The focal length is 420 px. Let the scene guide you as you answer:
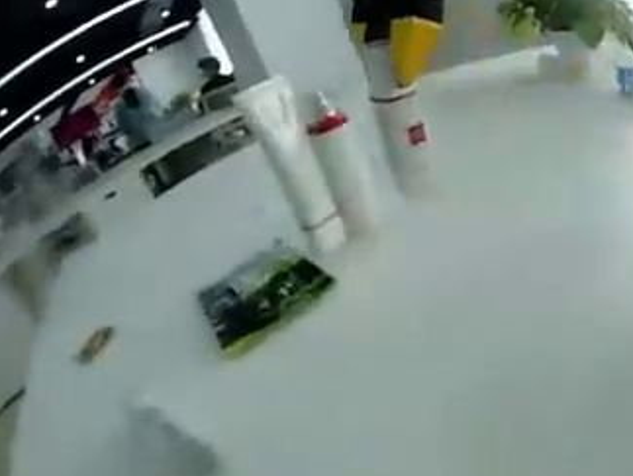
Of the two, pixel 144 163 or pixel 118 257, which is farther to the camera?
pixel 144 163

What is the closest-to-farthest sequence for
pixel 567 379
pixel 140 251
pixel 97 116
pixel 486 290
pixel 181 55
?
pixel 567 379, pixel 486 290, pixel 140 251, pixel 97 116, pixel 181 55

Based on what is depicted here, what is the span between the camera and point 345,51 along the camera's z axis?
274.1cm

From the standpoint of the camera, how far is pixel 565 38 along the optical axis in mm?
807

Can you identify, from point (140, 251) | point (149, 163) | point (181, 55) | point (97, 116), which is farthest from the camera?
point (181, 55)

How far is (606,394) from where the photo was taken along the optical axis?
184 mm

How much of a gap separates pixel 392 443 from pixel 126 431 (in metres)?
0.238

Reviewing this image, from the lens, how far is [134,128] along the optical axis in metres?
3.811

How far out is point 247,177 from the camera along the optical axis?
33.28 inches

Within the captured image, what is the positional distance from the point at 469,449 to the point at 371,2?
0.289 m

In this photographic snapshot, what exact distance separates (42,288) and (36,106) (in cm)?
353.0

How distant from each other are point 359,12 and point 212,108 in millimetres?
3848

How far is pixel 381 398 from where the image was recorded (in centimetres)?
24.5

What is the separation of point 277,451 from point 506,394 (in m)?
0.148

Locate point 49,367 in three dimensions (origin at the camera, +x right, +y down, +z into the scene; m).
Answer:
(-0.388, 0.158, 0.489)

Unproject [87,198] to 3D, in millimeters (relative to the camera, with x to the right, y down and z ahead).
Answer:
(-1317, -306, 2168)

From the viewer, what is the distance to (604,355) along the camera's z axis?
206 mm

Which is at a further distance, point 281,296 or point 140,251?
point 140,251

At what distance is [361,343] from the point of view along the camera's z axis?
0.296 meters

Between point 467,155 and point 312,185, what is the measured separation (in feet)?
0.852

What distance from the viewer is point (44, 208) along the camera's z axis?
13.562 feet

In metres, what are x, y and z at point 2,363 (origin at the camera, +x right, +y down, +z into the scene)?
(-2.118, 0.660, 2.115)

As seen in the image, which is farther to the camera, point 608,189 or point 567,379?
point 608,189
